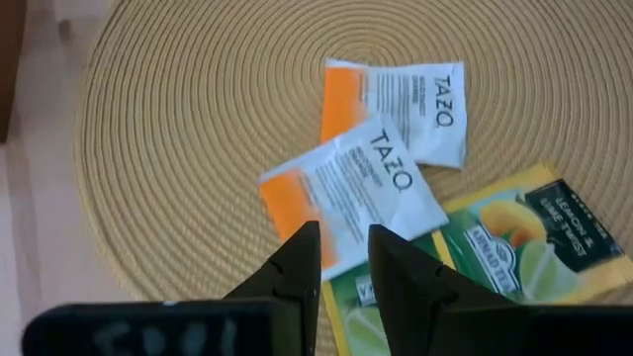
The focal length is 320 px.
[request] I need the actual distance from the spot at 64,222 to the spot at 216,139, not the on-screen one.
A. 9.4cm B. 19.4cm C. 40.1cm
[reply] A
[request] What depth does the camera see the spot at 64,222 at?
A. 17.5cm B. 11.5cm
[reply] A
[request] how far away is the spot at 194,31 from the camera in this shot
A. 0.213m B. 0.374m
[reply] A
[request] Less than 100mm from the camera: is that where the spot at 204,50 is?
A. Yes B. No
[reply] B
